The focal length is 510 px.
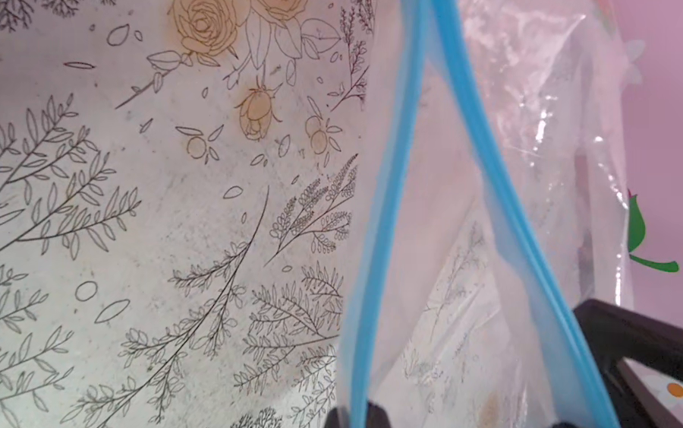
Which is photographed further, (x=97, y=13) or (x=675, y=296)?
(x=675, y=296)

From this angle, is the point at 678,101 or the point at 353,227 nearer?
the point at 353,227

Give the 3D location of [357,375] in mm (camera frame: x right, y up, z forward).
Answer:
(4, -30, 110)

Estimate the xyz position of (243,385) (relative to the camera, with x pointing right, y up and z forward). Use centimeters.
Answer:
(-3.9, -6.3, 21.9)

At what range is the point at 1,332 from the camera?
14.9cm

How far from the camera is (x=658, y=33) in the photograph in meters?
0.486

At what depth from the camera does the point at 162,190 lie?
0.177m

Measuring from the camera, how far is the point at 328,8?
22.5 cm

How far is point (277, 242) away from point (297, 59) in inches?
2.89

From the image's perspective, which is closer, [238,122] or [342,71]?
[238,122]

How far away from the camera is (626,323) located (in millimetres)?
123

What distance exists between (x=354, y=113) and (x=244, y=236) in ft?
0.267

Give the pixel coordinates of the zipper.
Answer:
(408,136)

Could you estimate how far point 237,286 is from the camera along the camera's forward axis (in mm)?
209

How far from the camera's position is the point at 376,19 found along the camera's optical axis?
0.248 m

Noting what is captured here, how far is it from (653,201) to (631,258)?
0.244 ft

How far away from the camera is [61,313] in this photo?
0.160 meters

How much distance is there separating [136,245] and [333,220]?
0.098 m
